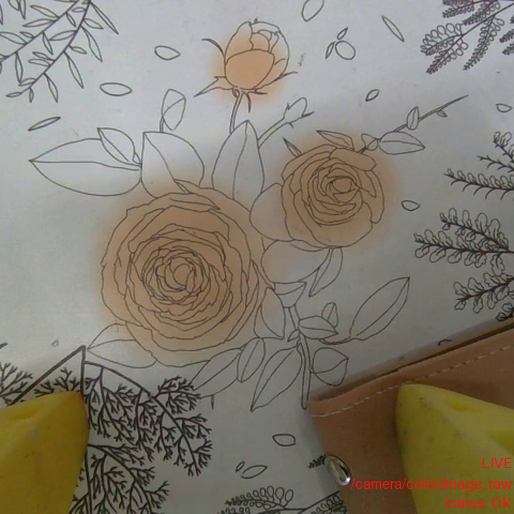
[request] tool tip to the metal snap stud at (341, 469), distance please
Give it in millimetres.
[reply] 28 millimetres
